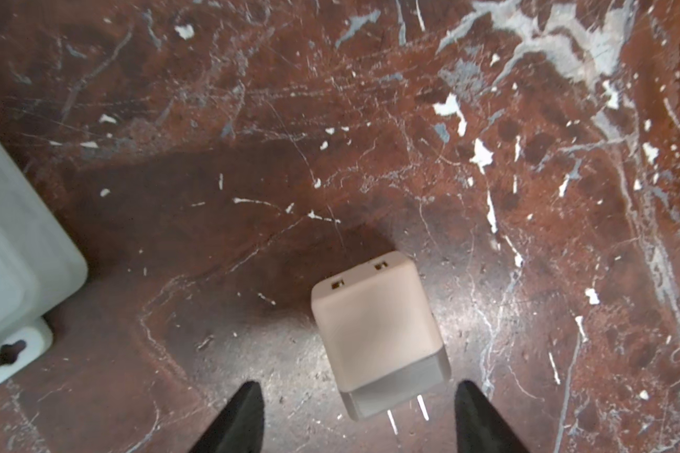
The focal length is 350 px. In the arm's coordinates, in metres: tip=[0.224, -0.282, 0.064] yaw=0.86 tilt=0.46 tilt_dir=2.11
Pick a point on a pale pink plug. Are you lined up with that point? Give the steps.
Pale pink plug: pixel (378, 332)
Spot straight below the gripper: (345, 351)
Gap right in the picture ≈ 0.012 m
Gap up in the picture ≈ 0.005 m
Picture right, in the arm's axes = (cos(yaw), sin(yaw)) = (cos(0.86), sin(0.86)) = (0.652, 0.758)
Picture up, in the arm's axes = (-sin(yaw), cos(yaw)) = (-0.758, 0.652)
Move = gap right × picture right + gap up × picture up = 0.012 × (0.652, 0.758) + 0.005 × (-0.758, 0.652) = (0.004, 0.012) m
New position = tip + move = (0.224, -0.282) + (0.004, 0.012) = (0.228, -0.270) m
Length of the move = √(0.004² + 0.012²) = 0.013 m
Lined up (within 0.02 m)? 0.013 < 0.02, so yes
